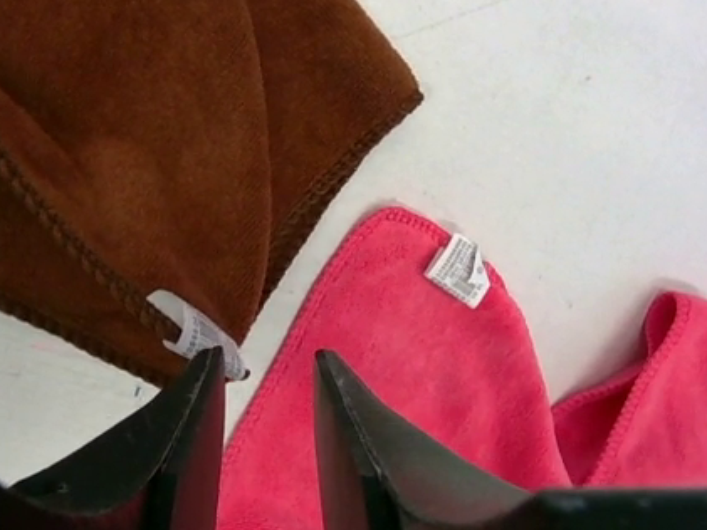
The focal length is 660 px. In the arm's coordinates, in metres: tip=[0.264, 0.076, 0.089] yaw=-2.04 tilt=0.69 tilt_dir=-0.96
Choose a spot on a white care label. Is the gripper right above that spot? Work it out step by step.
White care label: pixel (459, 274)
Where the gripper would land: (198, 292)
Gap right in the picture ~ 0.104 m
Gap up in the picture ~ -0.007 m (as if seen from straight overhead; perspective puts the point's pixel above the landing spot)
Picture right, in the arm's axes = (cos(yaw), sin(yaw)) = (cos(-2.04), sin(-2.04)) = (-0.452, -0.892)
Picture up, in the arm's axes = (-sin(yaw), cos(yaw)) = (0.892, -0.452)
Move = gap right * picture right + gap up * picture up = 0.104 * (-0.452, -0.892) + (-0.007) * (0.892, -0.452) = (-0.053, -0.090) m
Target = tip + move = (0.264, 0.076) + (-0.053, -0.090) = (0.211, -0.014) m
Length of the move = sqrt((-0.053)**2 + (-0.090)**2) = 0.104 m
Lined up (within 0.02 m)? 0.104 >= 0.02, so no
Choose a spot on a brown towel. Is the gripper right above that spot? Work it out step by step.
Brown towel: pixel (71, 94)
Where the gripper would land: (198, 292)
Gap right in the picture ~ -0.032 m
Gap up in the picture ~ 0.059 m
Picture right, in the arm's axes = (cos(yaw), sin(yaw)) = (cos(-2.04), sin(-2.04)) = (-0.452, -0.892)
Picture up, in the arm's axes = (-sin(yaw), cos(yaw)) = (0.892, -0.452)
Move = gap right * picture right + gap up * picture up = -0.032 * (-0.452, -0.892) + 0.059 * (0.892, -0.452) = (0.067, 0.002) m
Target = tip + move = (0.264, 0.076) + (0.067, 0.002) = (0.331, 0.078) m
Length of the move = sqrt(0.067**2 + 0.002**2) = 0.067 m
Lined up (within 0.02 m)? 0.067 >= 0.02, so no
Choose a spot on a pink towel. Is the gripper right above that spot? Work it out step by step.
Pink towel: pixel (702, 413)
Where the gripper would land: (198, 292)
Gap right in the picture ~ 0.237 m
Gap up in the picture ~ -0.082 m
Picture right, in the arm's axes = (cos(yaw), sin(yaw)) = (cos(-2.04), sin(-2.04)) = (-0.452, -0.892)
Picture up, in the arm's axes = (-sin(yaw), cos(yaw)) = (0.892, -0.452)
Move = gap right * picture right + gap up * picture up = 0.237 * (-0.452, -0.892) + (-0.082) * (0.892, -0.452) = (-0.180, -0.174) m
Target = tip + move = (0.264, 0.076) + (-0.180, -0.174) = (0.084, -0.098) m
Length of the move = sqrt((-0.180)**2 + (-0.174)**2) = 0.250 m
Lined up (within 0.02 m)? 0.250 >= 0.02, so no
